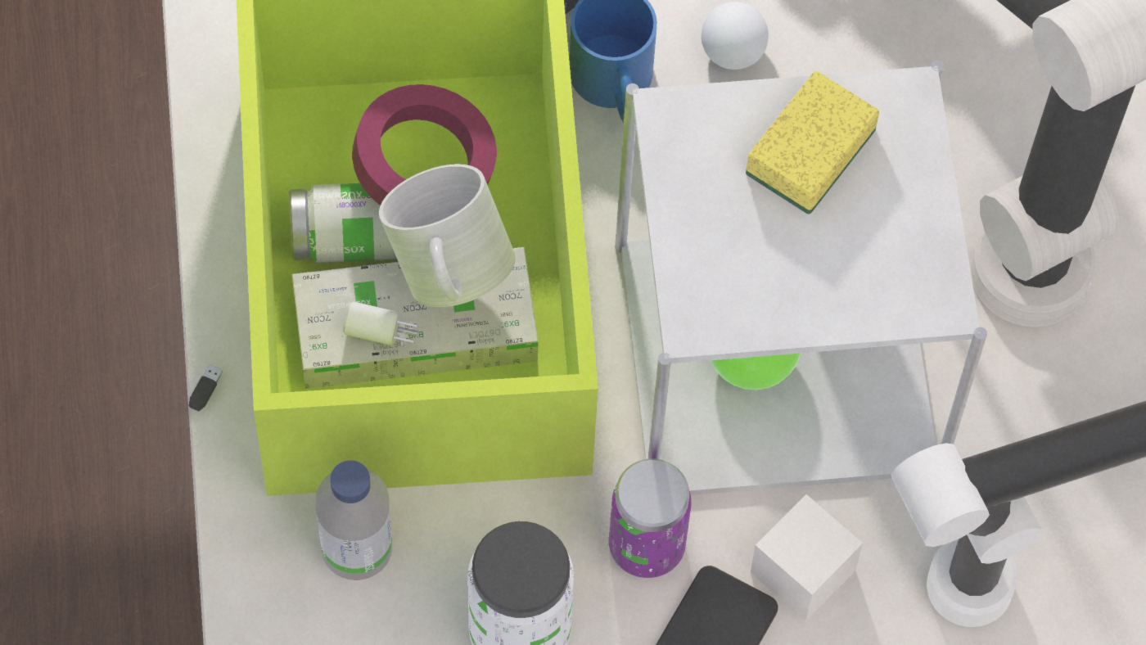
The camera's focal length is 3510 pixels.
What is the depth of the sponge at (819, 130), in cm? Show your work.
Actual size ≈ 9.5 cm
Edge pixels: (773, 191), (850, 92)
Size in pixels = √((850 - 773)² + (191 - 92)²) = 125 px
Distance from the camera = focal length × actual size / size in pixels = 3510 × 9.5 / 125 = 266.8 cm
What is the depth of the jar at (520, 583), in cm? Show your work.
Actual size ≈ 7.8 cm
Edge pixels: (468, 583), (573, 583)
Size in pixels = 573 - 468 = 105 px
Distance from the camera = focal length × actual size / size in pixels = 3510 × 7.8 / 105 = 260.7 cm
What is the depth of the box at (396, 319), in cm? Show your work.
Actual size ≈ 18.8 cm
Edge pixels: (299, 331), (532, 303)
Size in pixels = √((532 - 299)² + (331 - 303)²) = 235 px
Distance from the camera = focal length × actual size / size in pixels = 3510 × 18.8 / 235 = 280.8 cm
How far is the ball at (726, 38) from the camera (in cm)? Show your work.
Actual size ≈ 5.5 cm
Edge pixels: (703, 46), (766, 25)
Size in pixels = √((766 - 703)² + (46 - 25)²) = 66 px
Distance from the camera = focal length × actual size / size in pixels = 3510 × 5.5 / 66 = 292.5 cm
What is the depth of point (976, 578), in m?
2.697
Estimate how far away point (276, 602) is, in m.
2.754
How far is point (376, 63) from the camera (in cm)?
291.9
